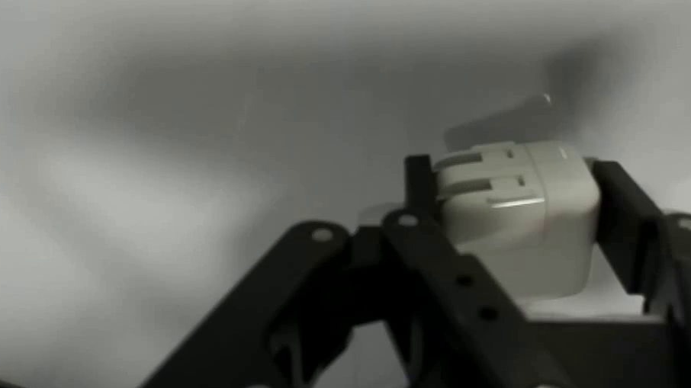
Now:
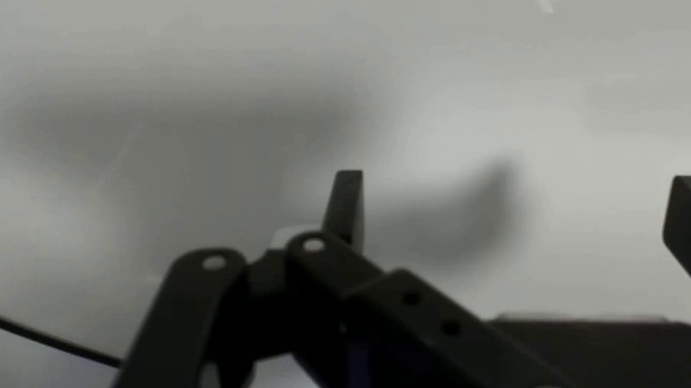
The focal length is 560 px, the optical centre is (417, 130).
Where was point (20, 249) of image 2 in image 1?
[115, 330]
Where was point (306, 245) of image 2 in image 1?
on the gripper
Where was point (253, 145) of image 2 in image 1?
[318, 166]
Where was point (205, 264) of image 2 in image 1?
on the gripper
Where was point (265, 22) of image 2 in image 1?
[276, 6]
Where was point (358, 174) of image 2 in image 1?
on the gripper
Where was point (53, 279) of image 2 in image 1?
[160, 352]
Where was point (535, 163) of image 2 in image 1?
out of view
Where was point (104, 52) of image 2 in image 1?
[103, 101]
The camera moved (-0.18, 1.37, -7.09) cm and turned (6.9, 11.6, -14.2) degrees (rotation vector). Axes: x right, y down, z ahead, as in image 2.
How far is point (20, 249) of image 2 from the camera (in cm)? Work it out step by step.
Same point in image 1: (115, 330)
Lens distortion: small
Corrected for the turn = (115, 330) rotated by (-6.9, -11.6, 14.2) degrees = (-133, 334)
Shift in x = -133 - 20 = -153 px
Pixels from centre = -133 - 417 = -550 px
Depth = (focal length × move right - pixels from centre × move ahead) / shift = (560 × (-0.18) - (-550) × (-7.09)) / (-153) = (-100.8 - 3899.5) / (-153) = -4000.3 / (-153) = 26.1 cm
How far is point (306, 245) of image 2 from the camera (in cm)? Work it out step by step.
Same point in image 1: it moves with the camera, so can't triangulate
Depth ≈ 11.4 cm
